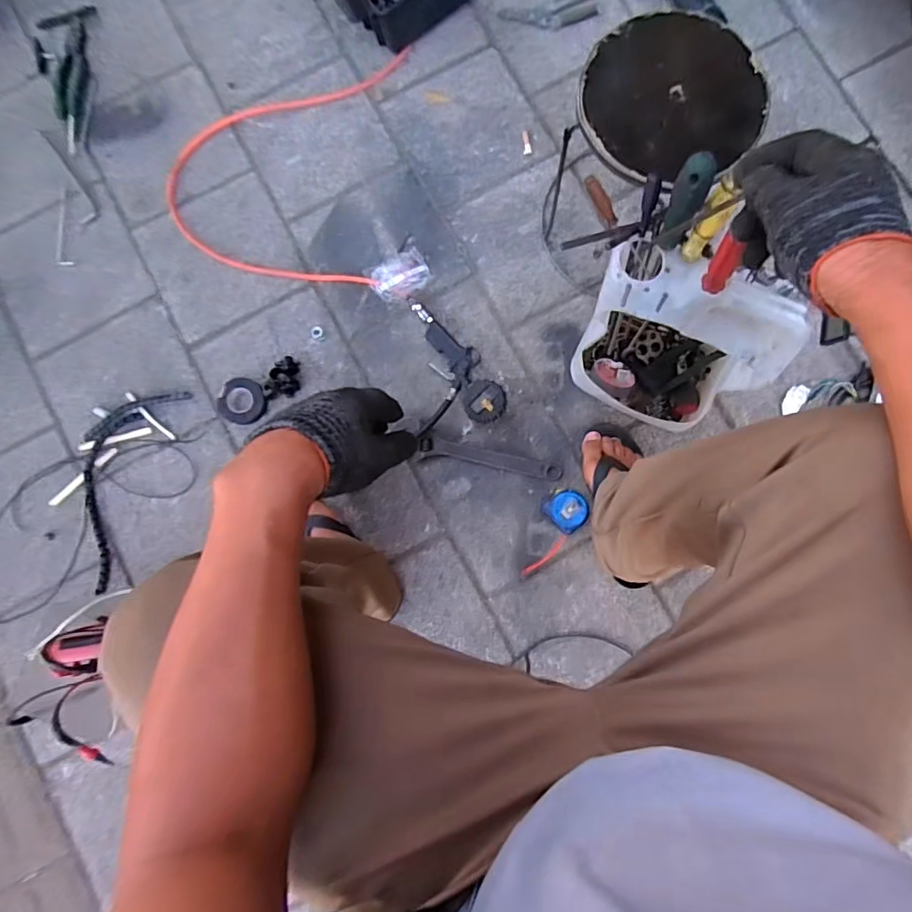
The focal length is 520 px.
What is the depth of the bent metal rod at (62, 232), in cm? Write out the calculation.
Endpoints: (63, 189), (67, 267)
Real size ~ 14.2 cm
Size in the image = sqrt((67 - 63)**2 + (267 - 189)**2) = 78 px
Depth = focal length * real size / size in the image = 520 * 14.2 / 78 = 94.7 cm
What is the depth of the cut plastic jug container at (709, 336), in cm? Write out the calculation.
Endpoints: (604, 270), (807, 343)
Real size ~ 29.9 cm
Size in the image = sqrt((807 - 604)**2 + (343 - 270)**2) = 216 px
Depth = focal length * real size / size in the image = 520 * 29.9 / 216 = 72.0 cm
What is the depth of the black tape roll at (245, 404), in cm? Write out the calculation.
Endpoints: (216, 401), (268, 401)
Real size ~ 8.8 cm
Size in the image = 268 - 216 = 52 px
Depth = focal length * real size / size in the image = 520 * 8.8 / 52 = 88.0 cm
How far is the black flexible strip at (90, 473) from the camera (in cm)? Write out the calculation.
Endpoints: (184, 391), (95, 595)
Real size ~ 37.8 cm
Size in the image = sqrt((184 - 95)**2 + (595 - 391)**2) = 223 px
Depth = focal length * real size / size in the image = 520 * 37.8 / 223 = 88.1 cm
